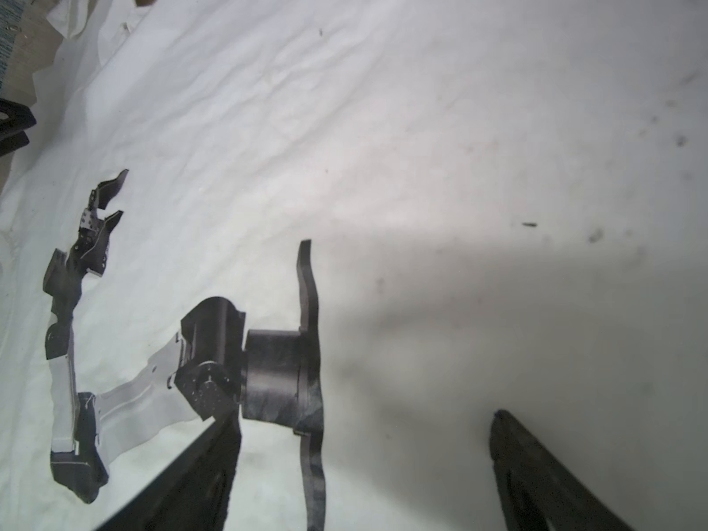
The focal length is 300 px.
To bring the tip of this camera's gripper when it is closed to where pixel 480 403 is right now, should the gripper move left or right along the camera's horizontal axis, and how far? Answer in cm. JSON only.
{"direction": "right", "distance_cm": 4.0}

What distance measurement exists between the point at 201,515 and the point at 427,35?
17.6cm

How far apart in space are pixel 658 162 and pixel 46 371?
0.398 meters

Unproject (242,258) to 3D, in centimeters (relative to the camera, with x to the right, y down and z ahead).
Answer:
(-5.9, -0.3, 16.2)

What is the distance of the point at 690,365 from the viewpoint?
0.076m

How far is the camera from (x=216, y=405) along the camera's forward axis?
157 millimetres

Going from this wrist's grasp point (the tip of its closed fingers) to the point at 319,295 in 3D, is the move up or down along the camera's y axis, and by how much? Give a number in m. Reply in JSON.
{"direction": "up", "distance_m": 0.037}

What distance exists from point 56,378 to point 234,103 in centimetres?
24.6

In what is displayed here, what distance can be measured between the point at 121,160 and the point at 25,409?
0.697 feet

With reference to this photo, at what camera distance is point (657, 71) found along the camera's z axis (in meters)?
0.088

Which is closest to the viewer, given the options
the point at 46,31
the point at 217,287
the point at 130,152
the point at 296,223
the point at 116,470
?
the point at 296,223

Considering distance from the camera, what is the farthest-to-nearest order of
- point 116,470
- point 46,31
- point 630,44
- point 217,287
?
point 46,31
point 116,470
point 217,287
point 630,44

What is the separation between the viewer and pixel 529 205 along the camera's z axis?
3.93 inches

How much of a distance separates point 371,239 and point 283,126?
0.271ft

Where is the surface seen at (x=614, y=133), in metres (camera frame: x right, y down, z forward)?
(0.083, -0.039, 0.091)

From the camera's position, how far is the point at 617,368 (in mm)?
84

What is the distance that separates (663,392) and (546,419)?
0.099 ft

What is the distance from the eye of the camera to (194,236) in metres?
0.184

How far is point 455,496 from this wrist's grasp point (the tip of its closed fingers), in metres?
0.039

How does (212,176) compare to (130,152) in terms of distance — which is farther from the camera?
(130,152)

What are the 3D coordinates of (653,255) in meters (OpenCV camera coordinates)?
(0.087, -0.003, 0.083)

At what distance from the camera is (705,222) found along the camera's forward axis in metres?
0.078

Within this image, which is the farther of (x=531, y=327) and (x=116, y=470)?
(x=116, y=470)

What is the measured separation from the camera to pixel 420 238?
0.383 ft

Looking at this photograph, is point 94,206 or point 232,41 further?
point 94,206

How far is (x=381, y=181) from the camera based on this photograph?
12.8 centimetres

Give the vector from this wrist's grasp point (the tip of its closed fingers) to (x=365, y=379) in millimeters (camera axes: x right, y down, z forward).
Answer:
(2, -7, 25)
